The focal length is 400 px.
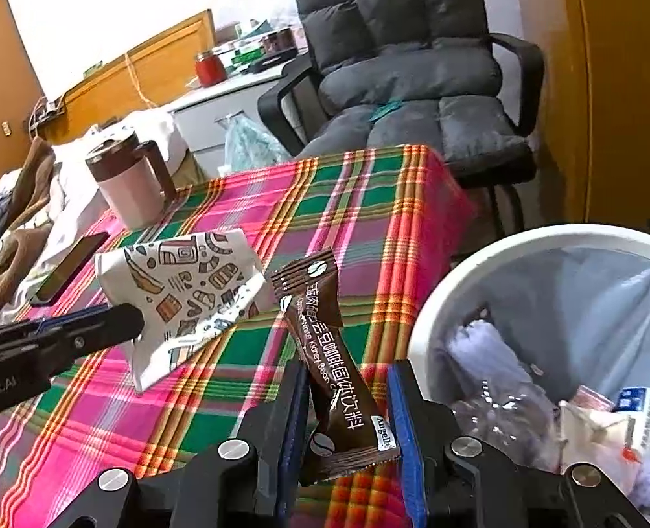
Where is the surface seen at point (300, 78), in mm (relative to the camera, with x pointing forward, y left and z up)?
(853, 60, 431)

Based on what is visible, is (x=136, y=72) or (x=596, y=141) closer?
(x=596, y=141)

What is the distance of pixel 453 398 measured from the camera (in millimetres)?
221

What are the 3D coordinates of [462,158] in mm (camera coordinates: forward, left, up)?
(567, -207, 162)

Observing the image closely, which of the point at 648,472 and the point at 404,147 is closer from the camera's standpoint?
the point at 648,472

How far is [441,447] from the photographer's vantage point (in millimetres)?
79

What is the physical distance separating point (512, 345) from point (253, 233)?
28.2 cm

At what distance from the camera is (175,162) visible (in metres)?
1.120

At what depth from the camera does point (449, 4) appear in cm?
68.6

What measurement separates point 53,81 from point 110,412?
2.382m

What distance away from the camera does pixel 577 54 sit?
0.390 metres

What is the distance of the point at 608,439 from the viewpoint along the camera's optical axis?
0.207 meters

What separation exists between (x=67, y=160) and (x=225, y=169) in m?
0.870

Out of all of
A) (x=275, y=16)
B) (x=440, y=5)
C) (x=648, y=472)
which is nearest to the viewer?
(x=648, y=472)

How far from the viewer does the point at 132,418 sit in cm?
26.4

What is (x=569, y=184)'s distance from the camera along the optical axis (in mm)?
551

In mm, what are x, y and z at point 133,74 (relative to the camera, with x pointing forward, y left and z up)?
(1457, 840, 830)

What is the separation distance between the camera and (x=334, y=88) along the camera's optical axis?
85.3 centimetres

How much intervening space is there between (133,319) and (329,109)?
0.816 meters

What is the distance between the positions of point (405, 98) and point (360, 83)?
0.354 ft

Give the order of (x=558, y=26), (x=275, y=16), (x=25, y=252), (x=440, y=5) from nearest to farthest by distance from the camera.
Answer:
(x=558, y=26) → (x=440, y=5) → (x=25, y=252) → (x=275, y=16)

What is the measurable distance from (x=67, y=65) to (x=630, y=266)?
8.005 feet

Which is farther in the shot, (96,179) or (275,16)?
(275,16)
